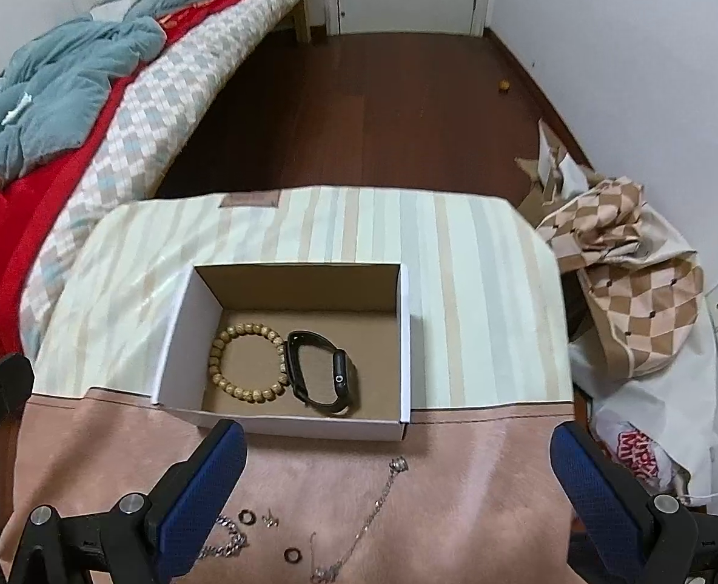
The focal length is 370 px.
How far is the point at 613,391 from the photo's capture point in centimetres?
58.5

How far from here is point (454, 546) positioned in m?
0.225

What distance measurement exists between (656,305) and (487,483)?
1.845ft

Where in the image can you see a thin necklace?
[367, 518]

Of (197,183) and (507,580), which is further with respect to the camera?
(197,183)

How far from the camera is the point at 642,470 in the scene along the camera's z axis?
0.449 m

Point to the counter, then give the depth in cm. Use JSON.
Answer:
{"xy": [492, 487], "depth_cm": 24.7}

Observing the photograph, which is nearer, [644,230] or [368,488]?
[368,488]

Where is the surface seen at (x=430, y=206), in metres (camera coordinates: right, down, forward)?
(0.077, -0.094, 0.398)

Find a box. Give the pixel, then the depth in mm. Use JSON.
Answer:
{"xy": [181, 342], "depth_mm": 270}

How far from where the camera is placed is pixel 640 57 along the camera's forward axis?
2.045 feet

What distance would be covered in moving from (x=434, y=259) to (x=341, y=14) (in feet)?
7.024

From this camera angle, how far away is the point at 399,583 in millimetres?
213

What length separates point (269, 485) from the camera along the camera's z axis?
26.0 cm

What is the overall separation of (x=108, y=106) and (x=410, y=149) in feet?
3.024

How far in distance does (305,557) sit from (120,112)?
0.782 m

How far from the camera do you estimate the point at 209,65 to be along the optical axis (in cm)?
72.8

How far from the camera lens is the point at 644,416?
0.498 metres

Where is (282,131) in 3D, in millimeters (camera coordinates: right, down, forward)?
(-293, -594, 1279)

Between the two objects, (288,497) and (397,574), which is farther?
(288,497)
